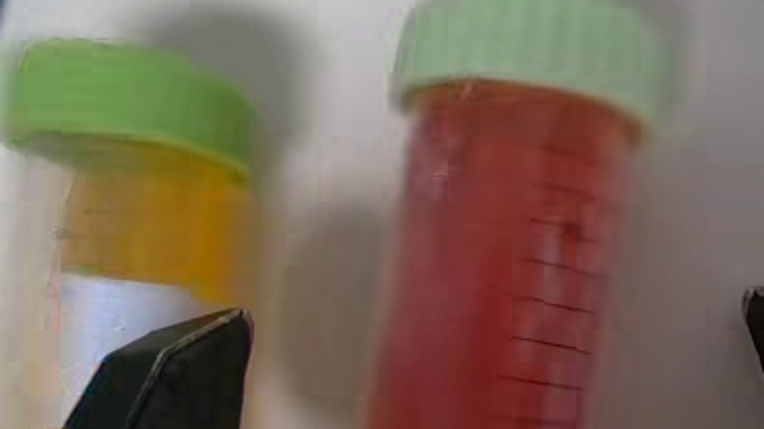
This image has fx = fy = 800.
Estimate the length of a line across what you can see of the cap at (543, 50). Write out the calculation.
Actual size ≈ 3.2 cm
Endpoints: (402, 37), (667, 63)
Apparent size = √((667 − 402)² + (63 − 37)²) = 266 px
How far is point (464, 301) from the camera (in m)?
0.088
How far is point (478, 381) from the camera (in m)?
0.088
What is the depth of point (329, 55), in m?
0.114
